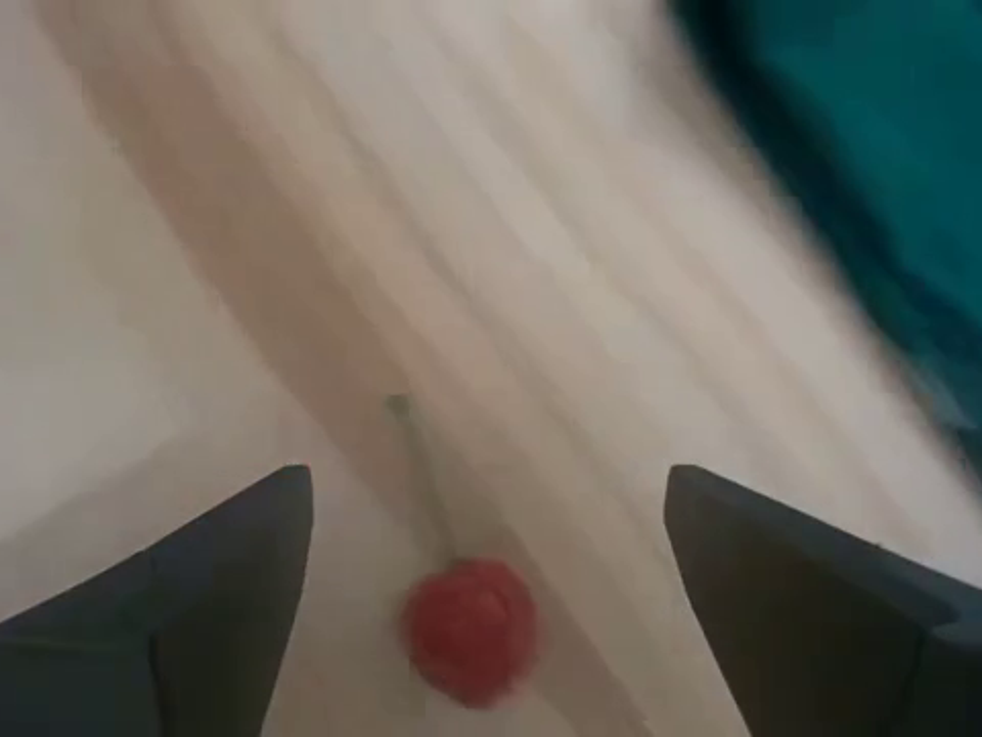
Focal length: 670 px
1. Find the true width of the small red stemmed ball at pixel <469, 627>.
2.8 centimeters.
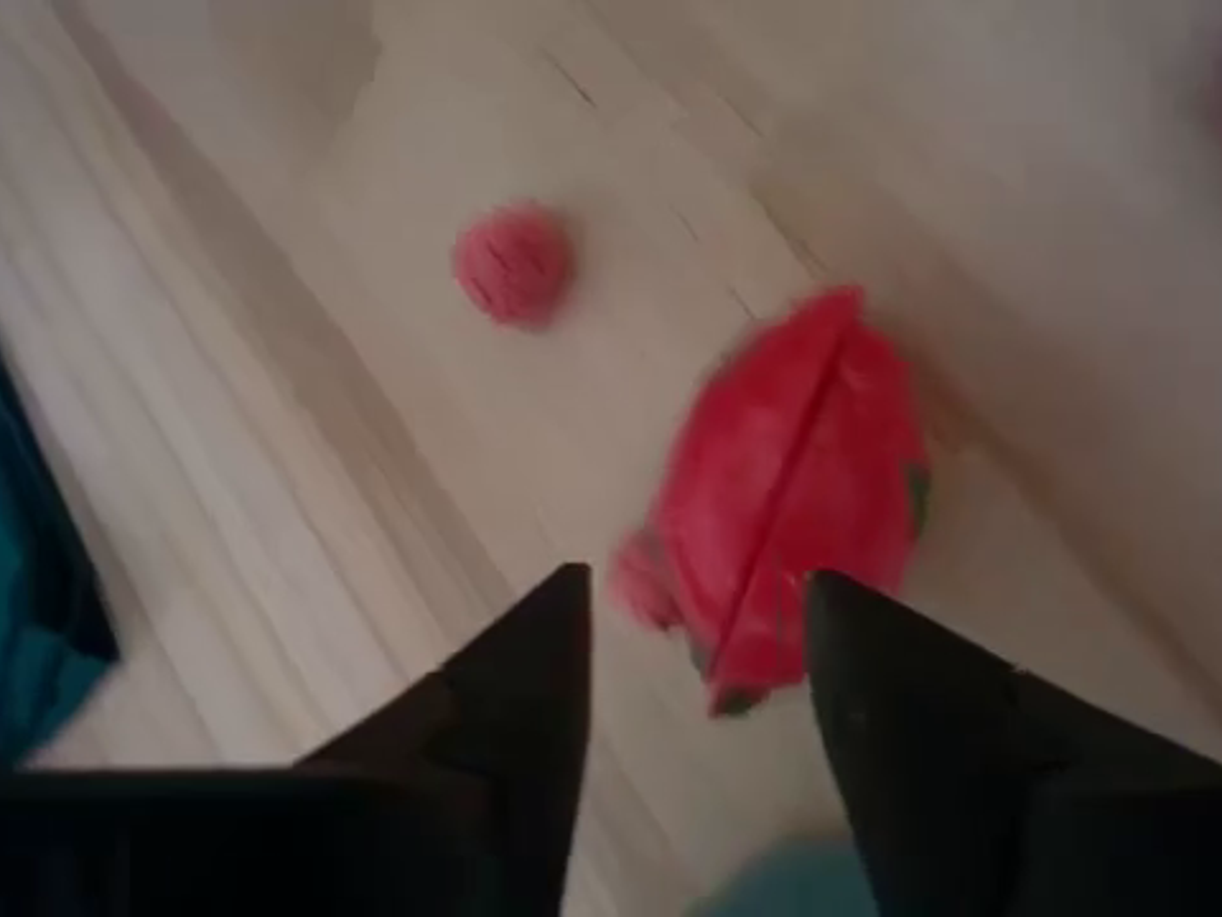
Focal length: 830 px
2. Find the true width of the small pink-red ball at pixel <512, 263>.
2.8 centimeters.
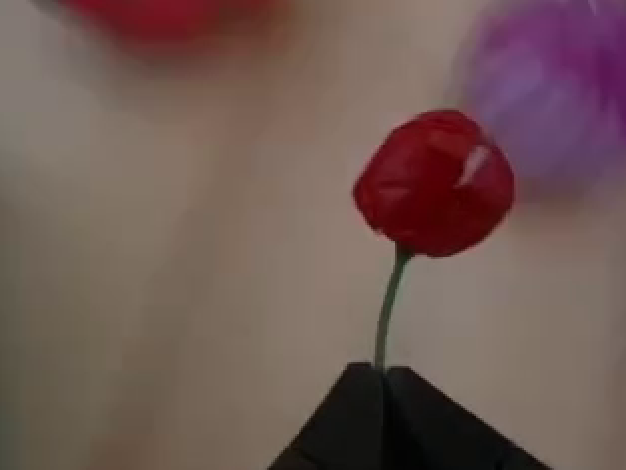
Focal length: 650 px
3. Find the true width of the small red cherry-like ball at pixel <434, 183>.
2.3 centimeters.
